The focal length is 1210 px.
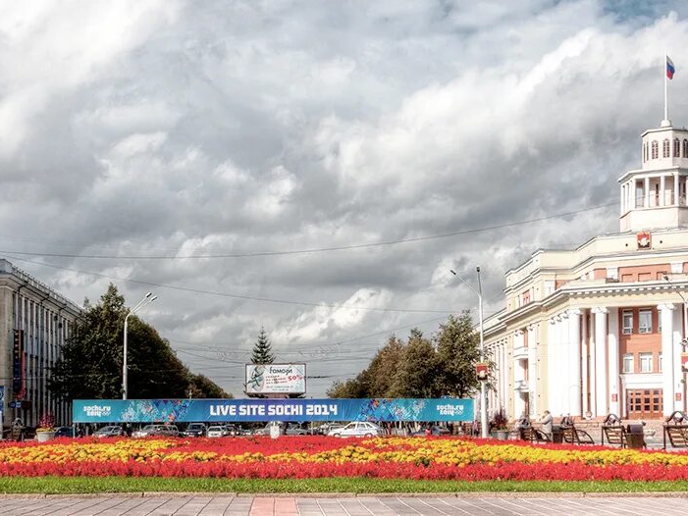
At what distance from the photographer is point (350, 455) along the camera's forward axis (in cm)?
2681

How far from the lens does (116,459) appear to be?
25.1m

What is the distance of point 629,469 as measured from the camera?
2283 centimetres

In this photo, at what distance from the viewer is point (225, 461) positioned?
2461cm

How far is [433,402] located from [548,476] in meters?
38.3

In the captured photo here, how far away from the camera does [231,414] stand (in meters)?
60.8

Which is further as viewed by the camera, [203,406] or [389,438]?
[203,406]

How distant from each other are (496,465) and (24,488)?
9132 mm

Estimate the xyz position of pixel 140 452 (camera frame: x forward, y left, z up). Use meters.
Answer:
(26.87, 4.56, -4.38)

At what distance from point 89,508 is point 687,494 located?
32.0ft

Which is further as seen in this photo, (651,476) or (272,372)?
(272,372)

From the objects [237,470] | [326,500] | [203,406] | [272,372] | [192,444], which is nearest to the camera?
[326,500]

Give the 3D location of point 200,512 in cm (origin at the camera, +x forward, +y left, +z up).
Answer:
(1677, 200, -356)

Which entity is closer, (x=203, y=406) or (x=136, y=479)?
(x=136, y=479)

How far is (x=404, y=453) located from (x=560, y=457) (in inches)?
134

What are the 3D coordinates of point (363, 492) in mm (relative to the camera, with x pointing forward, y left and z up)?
(19782, -319, -3848)

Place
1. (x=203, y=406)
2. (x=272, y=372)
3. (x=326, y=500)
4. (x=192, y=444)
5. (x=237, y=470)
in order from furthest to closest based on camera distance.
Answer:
(x=272, y=372) → (x=203, y=406) → (x=192, y=444) → (x=237, y=470) → (x=326, y=500)

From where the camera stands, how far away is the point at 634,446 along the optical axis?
1326 inches

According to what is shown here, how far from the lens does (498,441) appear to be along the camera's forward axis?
3710 cm

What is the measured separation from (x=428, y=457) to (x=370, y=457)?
4.31 ft

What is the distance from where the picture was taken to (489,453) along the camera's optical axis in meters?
27.4

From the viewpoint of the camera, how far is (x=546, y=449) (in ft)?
95.1

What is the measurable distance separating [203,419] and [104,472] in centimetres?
3835
